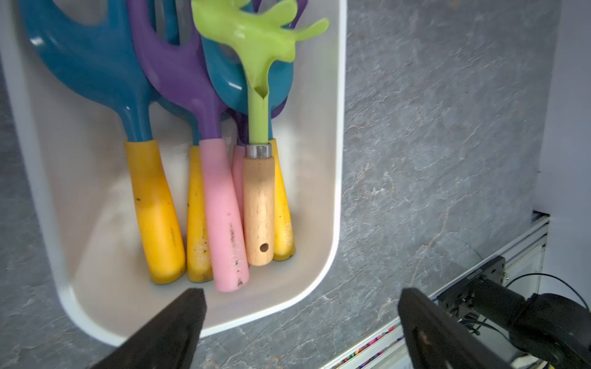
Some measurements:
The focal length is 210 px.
In a straight line, how far is the rake @ (258, 41) from the fingertips? A rough figure will do. Reply in plain English.
Answer: The gap between the jaw tips and the rake @ (258, 41) is about 13 centimeters.
In a straight line, how far is the storage box @ (336, 160) from the fingertips? A rough figure will do. Reply in plain English.
Answer: The gap between the jaw tips and the storage box @ (336, 160) is about 9 centimeters.
